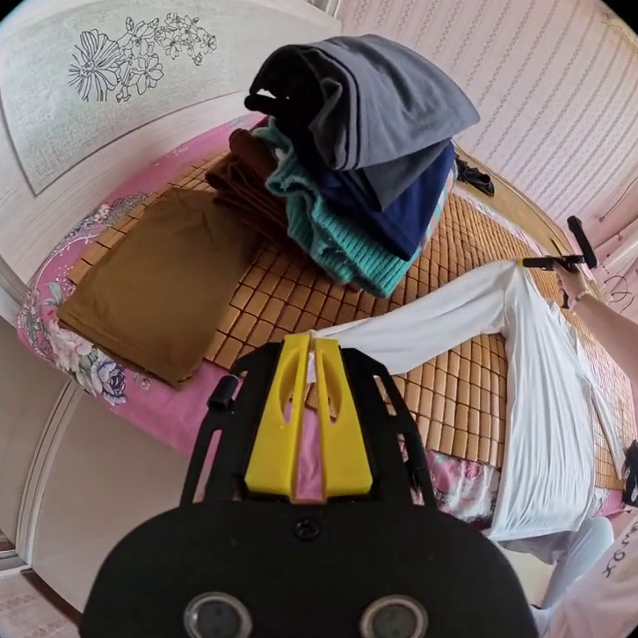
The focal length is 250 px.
line length the spot at (438, 226) to the spot at (361, 443) (cm) ... 66
viewer distance to the spot at (438, 226) (cm) ... 58
the spot at (125, 213)-the spot at (462, 155) closer to camera ... spot at (125, 213)
